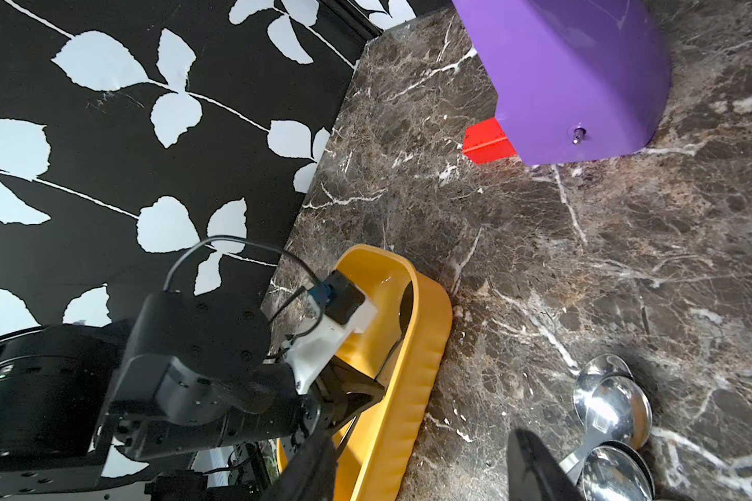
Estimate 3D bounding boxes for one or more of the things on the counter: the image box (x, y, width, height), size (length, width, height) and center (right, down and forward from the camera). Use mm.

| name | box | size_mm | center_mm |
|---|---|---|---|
| metal ladle | [573, 353, 61, 70] | [44, 19, 18] | [145, 82, 214] |

